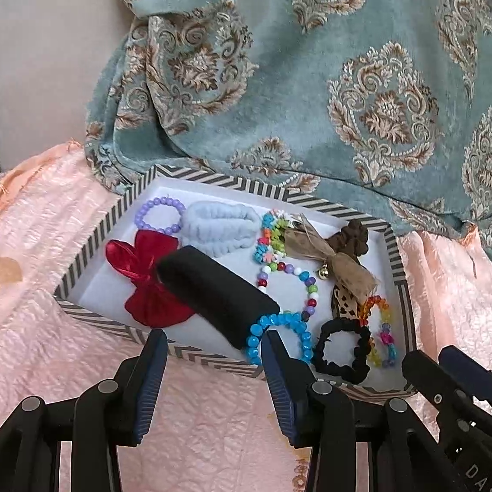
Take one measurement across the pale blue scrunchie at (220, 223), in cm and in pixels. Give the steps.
Real size ≈ 8.2 cm
Edge pixels: (180, 225), (258, 234)
Size in pixels = sqrt((258 - 180)^2 + (234 - 225)^2) = 79 px
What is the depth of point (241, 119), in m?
0.347
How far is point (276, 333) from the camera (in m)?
0.115
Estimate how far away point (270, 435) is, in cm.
17.5
